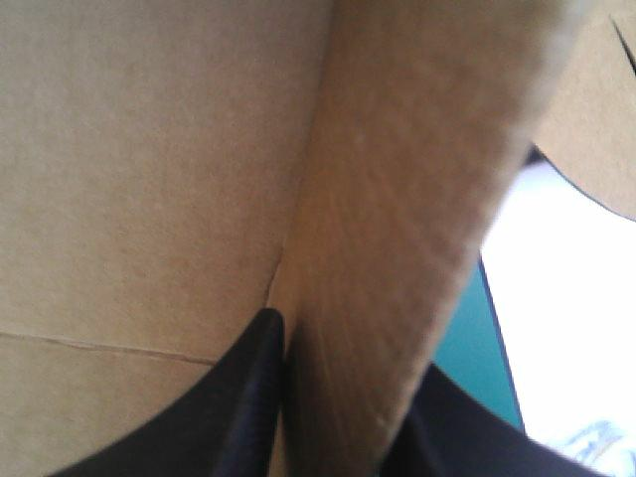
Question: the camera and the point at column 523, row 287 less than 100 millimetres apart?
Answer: No

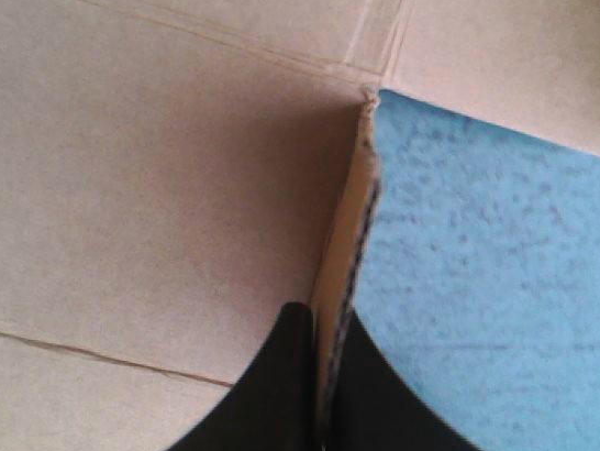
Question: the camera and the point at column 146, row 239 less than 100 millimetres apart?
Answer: No

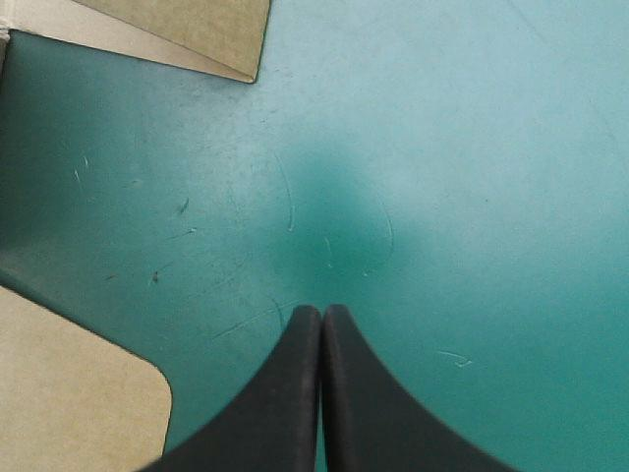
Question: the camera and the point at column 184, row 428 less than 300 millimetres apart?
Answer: Yes

